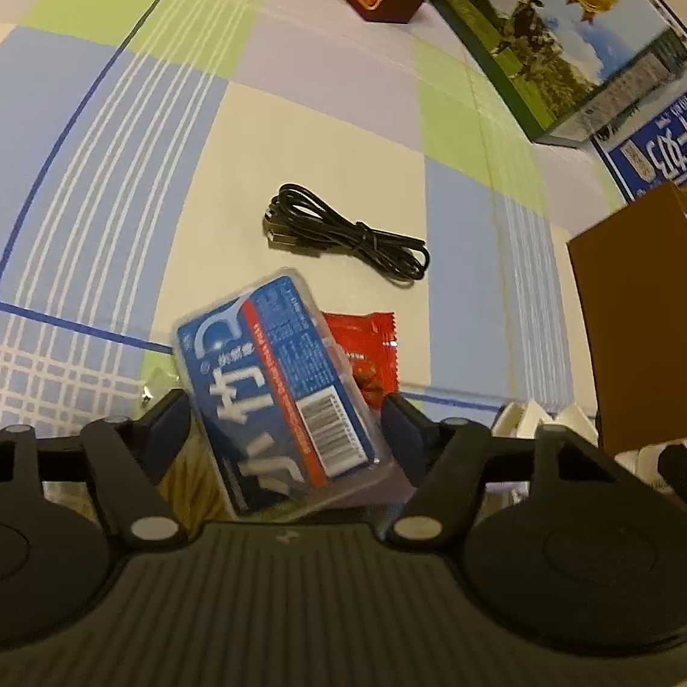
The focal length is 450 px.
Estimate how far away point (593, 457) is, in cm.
7.1
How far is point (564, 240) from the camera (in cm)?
34.5
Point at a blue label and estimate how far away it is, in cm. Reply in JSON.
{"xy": [284, 426], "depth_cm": 13.5}
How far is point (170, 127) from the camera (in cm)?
22.2
